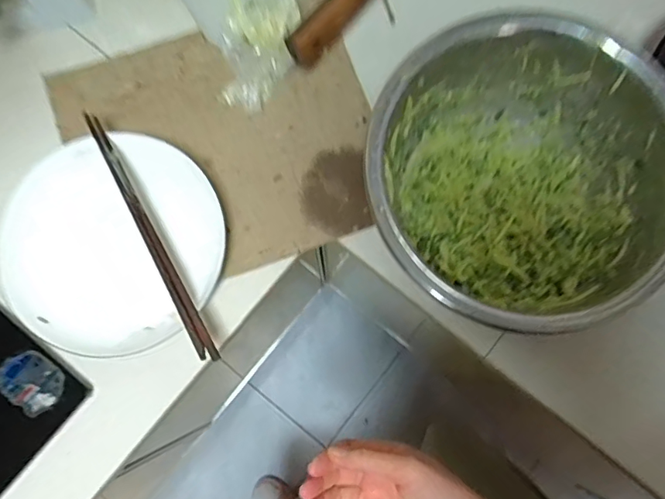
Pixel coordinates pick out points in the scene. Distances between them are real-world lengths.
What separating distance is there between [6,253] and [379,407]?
876 millimetres

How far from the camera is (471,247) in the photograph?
1.463 feet

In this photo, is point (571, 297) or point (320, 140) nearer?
point (571, 297)

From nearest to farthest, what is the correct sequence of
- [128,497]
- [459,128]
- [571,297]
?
1. [571,297]
2. [459,128]
3. [128,497]

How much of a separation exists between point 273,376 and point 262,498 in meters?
0.282

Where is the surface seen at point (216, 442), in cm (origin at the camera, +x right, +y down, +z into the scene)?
(-27.3, 45.3, 117.4)

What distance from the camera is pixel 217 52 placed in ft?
1.672

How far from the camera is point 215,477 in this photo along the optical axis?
116.6 centimetres

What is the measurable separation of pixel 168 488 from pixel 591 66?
1174mm

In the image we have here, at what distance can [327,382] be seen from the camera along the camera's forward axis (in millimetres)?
1161

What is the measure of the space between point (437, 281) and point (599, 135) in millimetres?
230

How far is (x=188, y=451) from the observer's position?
116.5cm

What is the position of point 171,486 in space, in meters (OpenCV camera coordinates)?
(-0.371, 0.549, 1.151)

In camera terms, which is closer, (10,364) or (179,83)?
(10,364)

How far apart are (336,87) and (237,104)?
101 millimetres

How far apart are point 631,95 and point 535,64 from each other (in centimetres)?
8.3

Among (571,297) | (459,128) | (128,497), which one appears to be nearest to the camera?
(571,297)

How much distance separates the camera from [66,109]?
0.508m

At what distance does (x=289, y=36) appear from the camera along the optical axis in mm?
469

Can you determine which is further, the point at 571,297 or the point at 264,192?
the point at 264,192

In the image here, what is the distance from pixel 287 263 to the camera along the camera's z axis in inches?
18.69

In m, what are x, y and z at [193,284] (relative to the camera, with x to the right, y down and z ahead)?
(-0.125, 0.032, 0.458)

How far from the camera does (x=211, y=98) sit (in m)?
0.504
